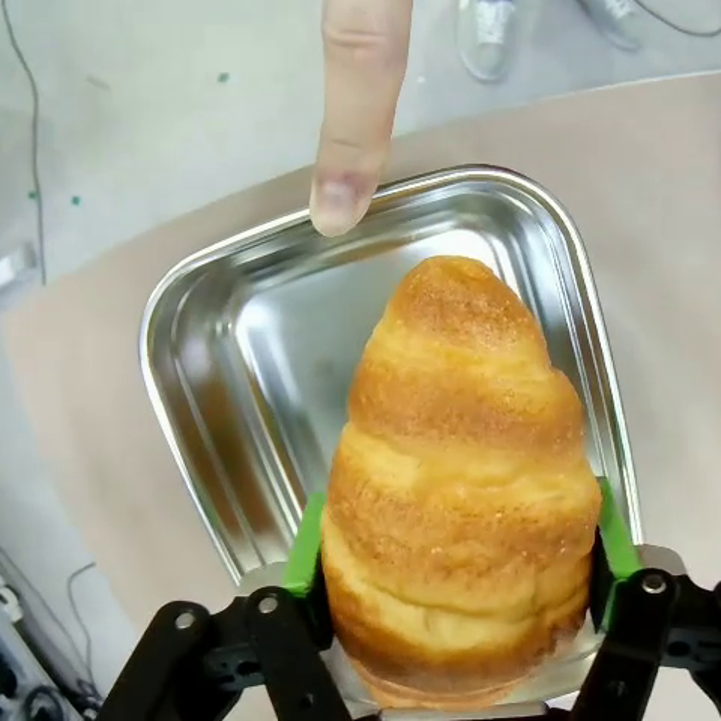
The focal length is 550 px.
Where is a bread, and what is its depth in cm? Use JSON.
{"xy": [461, 511], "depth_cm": 9.4}
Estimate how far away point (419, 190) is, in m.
0.136
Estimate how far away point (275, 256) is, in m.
0.168
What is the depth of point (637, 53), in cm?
90.1
